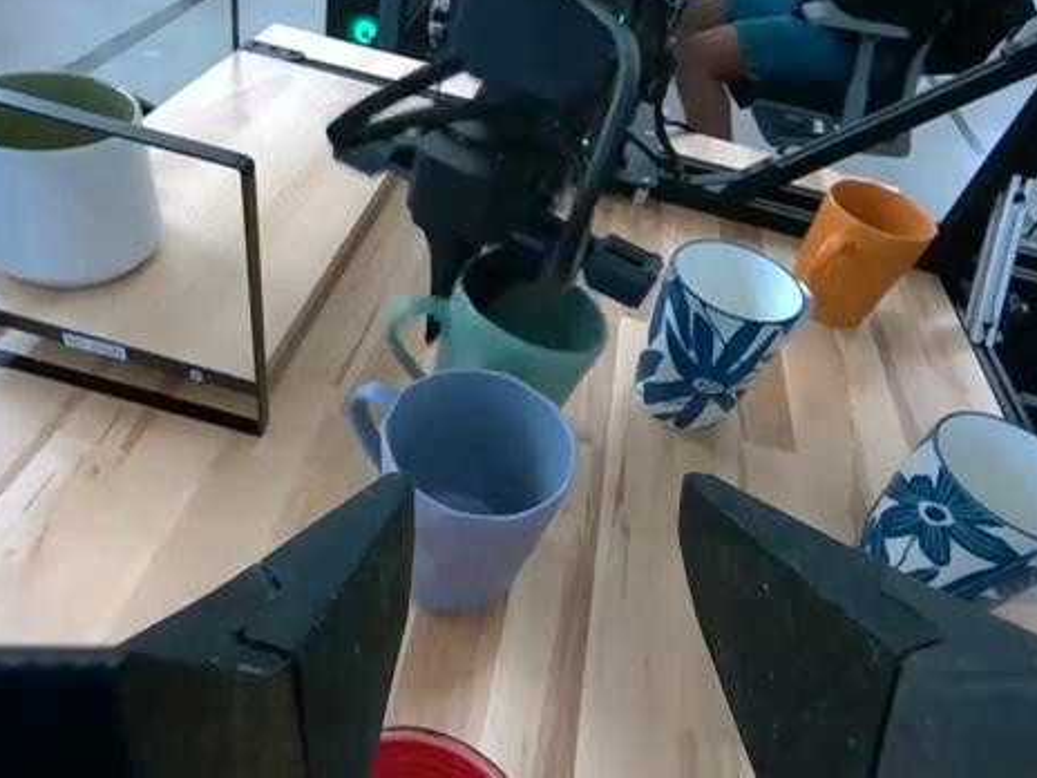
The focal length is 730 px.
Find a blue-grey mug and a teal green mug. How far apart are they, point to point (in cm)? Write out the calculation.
Blue-grey mug: pixel (470, 432), depth ≈ 37.3 cm
Teal green mug: pixel (548, 316), depth ≈ 39.8 cm
Gap in the image plane ≈ 7.5 cm
Depth gap = 39.8 − 37.3 = 2.5 cm
Straight-line distance = √(gap in the image plane² + depth gap²) = √(7.5² + 2.5²) = 7.9 cm
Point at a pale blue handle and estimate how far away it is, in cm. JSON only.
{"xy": [376, 396], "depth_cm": 35.1}
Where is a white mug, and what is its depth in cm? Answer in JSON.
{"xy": [56, 197], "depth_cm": 37.0}
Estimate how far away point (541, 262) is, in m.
0.365
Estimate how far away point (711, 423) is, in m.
0.494
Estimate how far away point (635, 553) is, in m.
0.415
